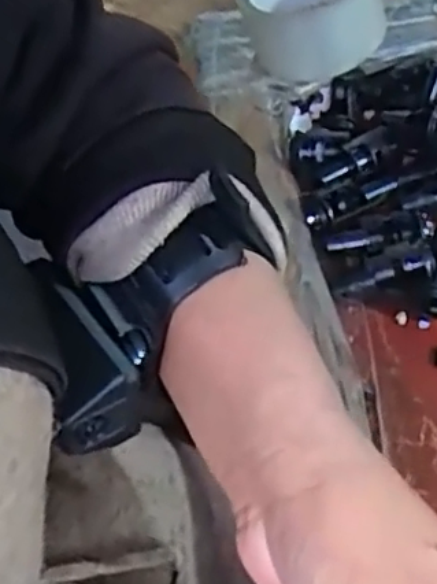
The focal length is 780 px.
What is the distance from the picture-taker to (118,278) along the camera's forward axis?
26.3 centimetres

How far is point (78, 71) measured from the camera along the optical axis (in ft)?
0.919

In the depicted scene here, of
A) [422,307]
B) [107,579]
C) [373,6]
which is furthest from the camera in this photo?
[373,6]

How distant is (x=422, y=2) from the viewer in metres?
0.511

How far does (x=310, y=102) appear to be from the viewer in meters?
0.502

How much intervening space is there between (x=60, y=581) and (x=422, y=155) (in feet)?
0.957

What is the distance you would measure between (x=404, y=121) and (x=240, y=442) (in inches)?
10.74

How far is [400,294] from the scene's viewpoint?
0.390m

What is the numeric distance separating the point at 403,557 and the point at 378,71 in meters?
0.360

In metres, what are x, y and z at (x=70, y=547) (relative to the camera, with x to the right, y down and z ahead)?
(-0.050, 0.088, 0.283)

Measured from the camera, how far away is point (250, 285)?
0.254 meters

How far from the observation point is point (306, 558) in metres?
0.201

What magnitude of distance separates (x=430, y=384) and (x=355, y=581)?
18.7 centimetres

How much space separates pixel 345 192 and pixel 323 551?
26.8cm

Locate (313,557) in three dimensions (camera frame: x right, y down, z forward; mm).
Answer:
(24, 66, 200)

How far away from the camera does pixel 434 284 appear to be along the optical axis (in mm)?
369

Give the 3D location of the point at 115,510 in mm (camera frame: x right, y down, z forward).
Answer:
(-38, 82, 307)

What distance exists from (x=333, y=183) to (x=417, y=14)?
0.158 m

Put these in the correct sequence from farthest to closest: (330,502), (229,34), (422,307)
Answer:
(229,34) → (422,307) → (330,502)

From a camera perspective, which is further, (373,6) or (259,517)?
(373,6)

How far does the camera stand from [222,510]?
392mm

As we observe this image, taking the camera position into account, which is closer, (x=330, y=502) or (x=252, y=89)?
(x=330, y=502)

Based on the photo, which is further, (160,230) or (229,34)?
(229,34)
